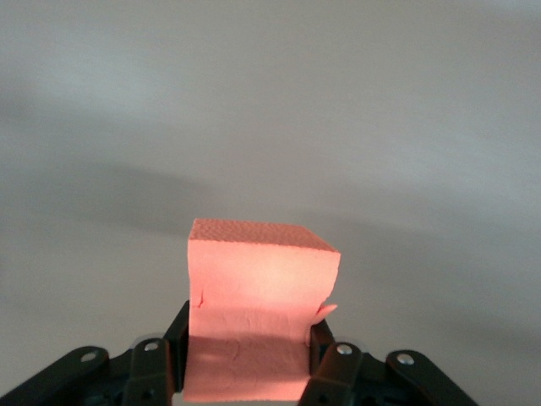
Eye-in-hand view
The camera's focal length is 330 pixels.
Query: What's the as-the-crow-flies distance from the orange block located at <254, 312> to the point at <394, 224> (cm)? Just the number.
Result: 28.3
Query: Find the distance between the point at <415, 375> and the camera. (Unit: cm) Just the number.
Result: 9.9
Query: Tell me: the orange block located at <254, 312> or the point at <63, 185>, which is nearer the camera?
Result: orange block located at <254, 312>
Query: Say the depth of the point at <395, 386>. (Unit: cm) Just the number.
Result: 10.1
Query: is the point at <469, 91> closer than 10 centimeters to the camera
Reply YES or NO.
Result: NO.
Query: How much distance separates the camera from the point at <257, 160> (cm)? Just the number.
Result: 36.4
